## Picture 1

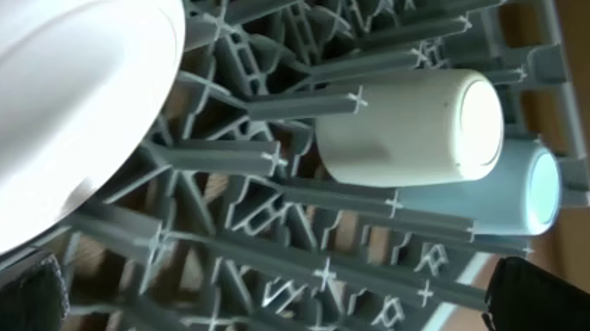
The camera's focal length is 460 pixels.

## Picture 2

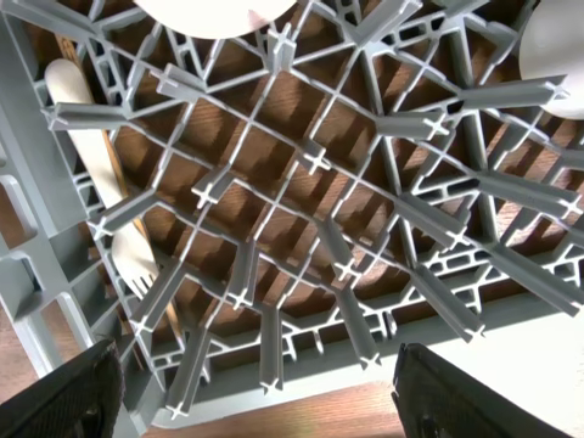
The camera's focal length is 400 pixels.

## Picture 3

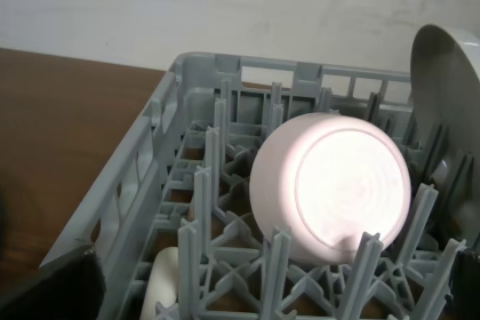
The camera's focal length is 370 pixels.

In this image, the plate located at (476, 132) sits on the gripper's right.
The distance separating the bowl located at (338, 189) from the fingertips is 158mm.
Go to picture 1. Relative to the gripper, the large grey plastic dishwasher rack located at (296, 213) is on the right.
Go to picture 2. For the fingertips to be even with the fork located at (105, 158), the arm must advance 162mm.
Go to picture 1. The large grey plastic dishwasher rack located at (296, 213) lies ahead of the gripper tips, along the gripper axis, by 153mm.
